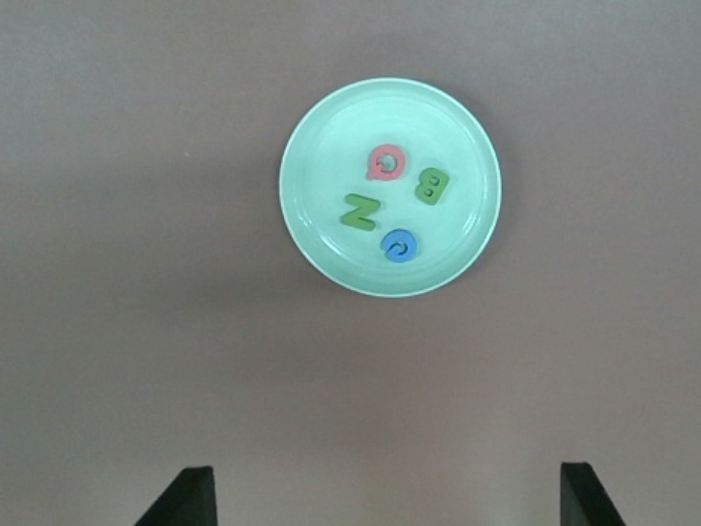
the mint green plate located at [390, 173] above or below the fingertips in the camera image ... Above.
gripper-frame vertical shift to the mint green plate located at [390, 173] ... 4 in up.
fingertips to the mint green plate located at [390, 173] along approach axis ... 15 in.
